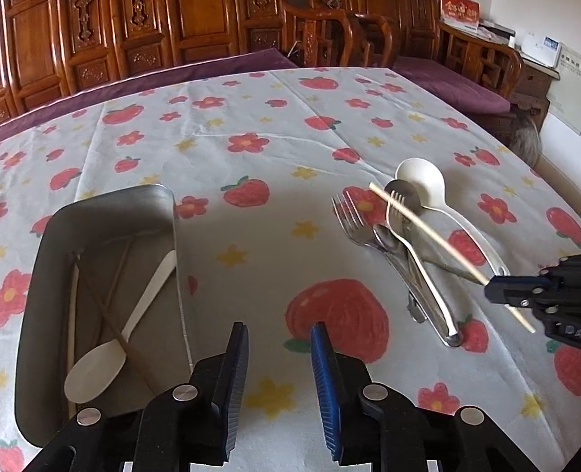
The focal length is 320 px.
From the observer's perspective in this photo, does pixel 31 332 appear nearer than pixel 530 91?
Yes

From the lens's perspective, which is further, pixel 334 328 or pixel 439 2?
pixel 439 2

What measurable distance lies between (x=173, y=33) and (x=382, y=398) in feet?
4.370

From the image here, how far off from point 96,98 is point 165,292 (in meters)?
0.984

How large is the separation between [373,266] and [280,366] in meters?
0.120

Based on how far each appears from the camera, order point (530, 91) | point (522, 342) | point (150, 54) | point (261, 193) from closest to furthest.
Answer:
point (522, 342) → point (261, 193) → point (150, 54) → point (530, 91)

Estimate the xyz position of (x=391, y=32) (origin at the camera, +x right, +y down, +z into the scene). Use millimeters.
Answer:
(286, -573, 740)

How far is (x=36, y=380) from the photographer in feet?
0.478

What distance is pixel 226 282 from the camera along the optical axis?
256mm

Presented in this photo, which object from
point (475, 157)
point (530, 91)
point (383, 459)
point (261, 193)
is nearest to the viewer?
point (383, 459)

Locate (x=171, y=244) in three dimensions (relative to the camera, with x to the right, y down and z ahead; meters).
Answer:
(-0.108, 0.007, 0.279)

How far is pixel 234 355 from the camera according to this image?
0.096 m

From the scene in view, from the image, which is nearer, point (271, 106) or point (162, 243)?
point (162, 243)

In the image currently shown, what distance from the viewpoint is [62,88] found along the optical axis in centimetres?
94.1

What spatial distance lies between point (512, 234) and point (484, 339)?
6.34 inches

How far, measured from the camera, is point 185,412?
0.225 feet

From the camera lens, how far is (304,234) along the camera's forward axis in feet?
0.975

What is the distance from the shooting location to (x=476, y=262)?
28.1 centimetres

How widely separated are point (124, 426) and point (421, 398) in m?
0.196

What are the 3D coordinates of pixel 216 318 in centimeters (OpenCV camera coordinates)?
(-5.6, 6.2, 23.3)

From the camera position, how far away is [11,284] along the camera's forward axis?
23.6 centimetres

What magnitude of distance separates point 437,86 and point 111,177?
1.011m

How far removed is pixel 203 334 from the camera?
0.222 metres
